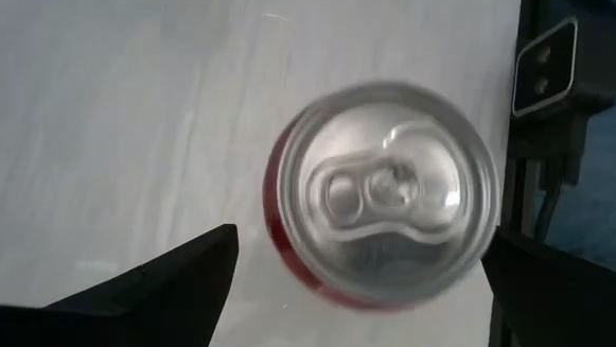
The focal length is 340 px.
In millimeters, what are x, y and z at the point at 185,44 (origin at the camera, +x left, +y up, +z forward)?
(76, 80, 214)

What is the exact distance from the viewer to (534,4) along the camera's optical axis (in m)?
0.22

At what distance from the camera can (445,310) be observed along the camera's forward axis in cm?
19.1

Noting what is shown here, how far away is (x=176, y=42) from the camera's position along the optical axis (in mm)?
214

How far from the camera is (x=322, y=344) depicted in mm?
188

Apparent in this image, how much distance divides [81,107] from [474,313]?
260 millimetres

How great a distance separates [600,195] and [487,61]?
4.01 inches

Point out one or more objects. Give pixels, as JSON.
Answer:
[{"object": "red can", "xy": [385, 194]}]

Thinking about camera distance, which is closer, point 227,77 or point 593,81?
point 593,81

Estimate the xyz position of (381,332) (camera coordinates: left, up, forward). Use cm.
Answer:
(-4.1, -8.9, 18.9)

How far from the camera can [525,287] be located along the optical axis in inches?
3.15

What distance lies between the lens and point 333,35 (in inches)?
8.52

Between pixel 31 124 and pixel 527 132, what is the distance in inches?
11.69

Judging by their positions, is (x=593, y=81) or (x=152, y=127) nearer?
(x=593, y=81)

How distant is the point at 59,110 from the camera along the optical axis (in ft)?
0.68

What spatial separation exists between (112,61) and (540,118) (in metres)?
0.26

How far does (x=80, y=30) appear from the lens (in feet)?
0.70
